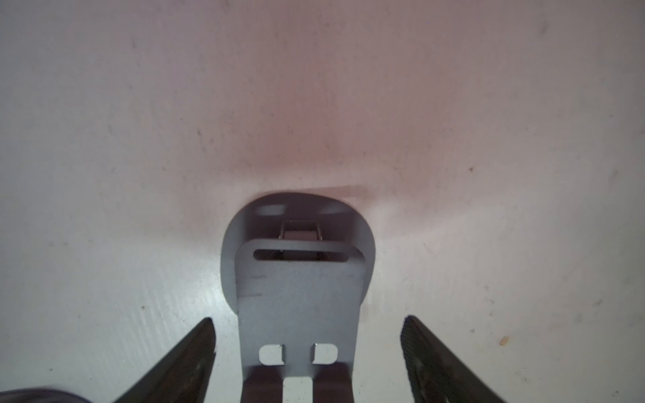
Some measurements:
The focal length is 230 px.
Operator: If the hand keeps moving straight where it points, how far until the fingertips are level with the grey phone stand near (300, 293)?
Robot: The grey phone stand near (300, 293): 1.5 cm.
